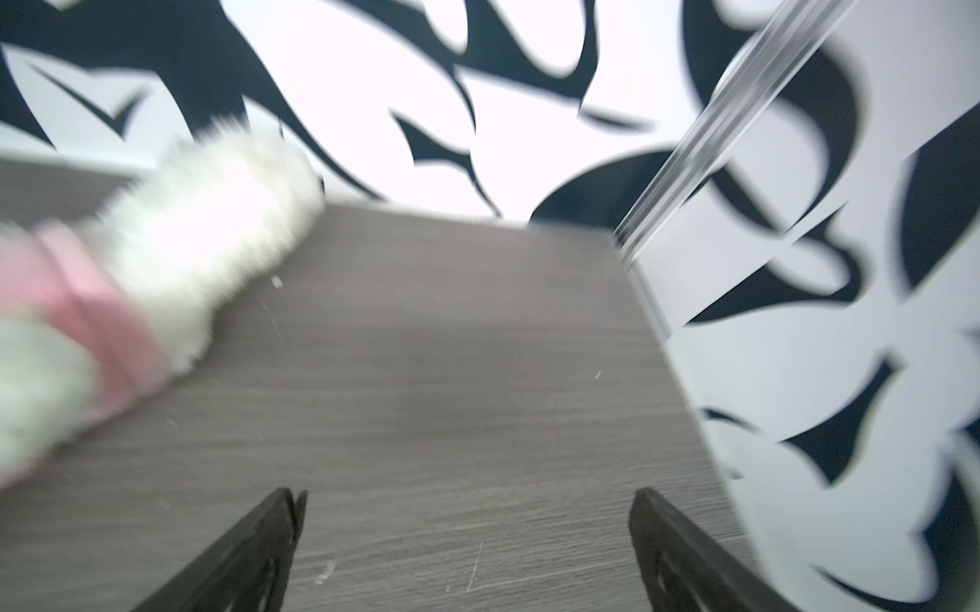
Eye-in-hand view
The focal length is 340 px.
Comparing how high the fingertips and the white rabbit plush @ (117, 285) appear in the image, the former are lower.
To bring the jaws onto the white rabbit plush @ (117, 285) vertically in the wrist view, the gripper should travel 2.2 cm up.
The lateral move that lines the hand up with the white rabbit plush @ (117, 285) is 17.7 cm to the left.
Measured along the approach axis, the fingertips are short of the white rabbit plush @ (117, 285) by 9.3 cm.
